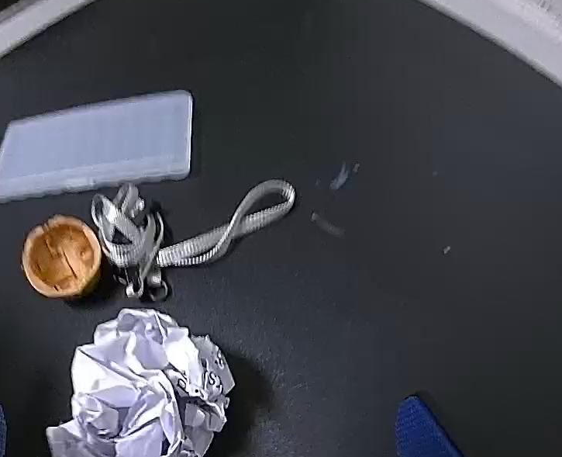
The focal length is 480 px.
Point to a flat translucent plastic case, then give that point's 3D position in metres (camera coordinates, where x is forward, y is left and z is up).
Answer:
(96,147), at (0.221, 0.090, 0.042)

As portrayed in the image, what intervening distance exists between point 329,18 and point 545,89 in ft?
0.459

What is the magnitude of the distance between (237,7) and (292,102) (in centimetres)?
10.4

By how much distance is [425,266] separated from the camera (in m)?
0.188

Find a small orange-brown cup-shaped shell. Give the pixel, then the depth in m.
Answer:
[62,257], 0.186 m

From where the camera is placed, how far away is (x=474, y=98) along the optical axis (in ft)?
0.786

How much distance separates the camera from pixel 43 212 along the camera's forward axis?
21.1 centimetres

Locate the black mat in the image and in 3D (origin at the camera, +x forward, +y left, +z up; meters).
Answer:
(429, 129), at (0.228, -0.075, 0.049)

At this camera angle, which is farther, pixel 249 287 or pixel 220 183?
pixel 220 183

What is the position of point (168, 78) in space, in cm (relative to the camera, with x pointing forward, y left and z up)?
(25.7, 6.1, 8.6)

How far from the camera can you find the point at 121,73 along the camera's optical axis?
0.263 m

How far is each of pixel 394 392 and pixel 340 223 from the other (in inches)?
2.89

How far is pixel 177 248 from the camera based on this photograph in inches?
7.48

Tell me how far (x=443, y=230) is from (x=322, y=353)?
0.075m

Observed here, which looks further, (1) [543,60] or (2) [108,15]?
(2) [108,15]

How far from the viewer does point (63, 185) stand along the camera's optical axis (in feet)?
0.700

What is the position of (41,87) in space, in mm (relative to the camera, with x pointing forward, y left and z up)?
(265, 147, 93)

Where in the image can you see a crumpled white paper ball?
[142,403]

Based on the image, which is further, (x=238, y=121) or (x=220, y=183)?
(x=238, y=121)

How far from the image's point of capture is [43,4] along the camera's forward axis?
1.084 feet

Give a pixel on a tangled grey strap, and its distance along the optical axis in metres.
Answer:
(194, 250), 0.190 metres

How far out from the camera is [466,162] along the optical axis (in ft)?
0.709
